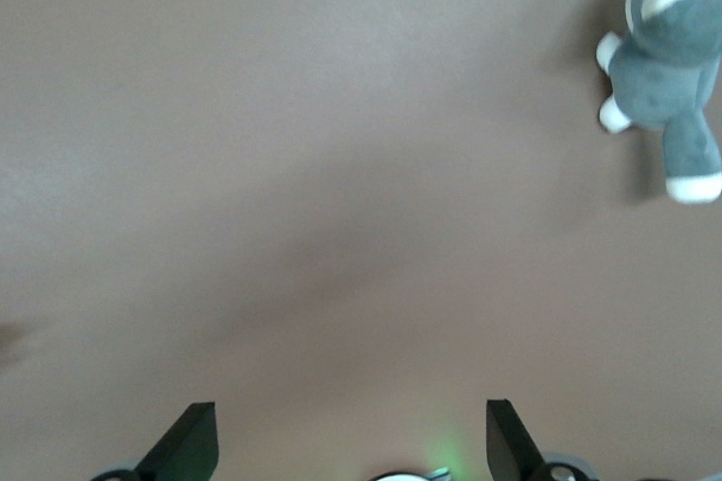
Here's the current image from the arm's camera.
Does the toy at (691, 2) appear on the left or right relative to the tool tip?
My answer: right.
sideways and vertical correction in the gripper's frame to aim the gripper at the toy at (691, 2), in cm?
It's 27.4 cm right and 23.3 cm up.
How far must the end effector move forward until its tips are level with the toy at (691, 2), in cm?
That'd be 24.5 cm.
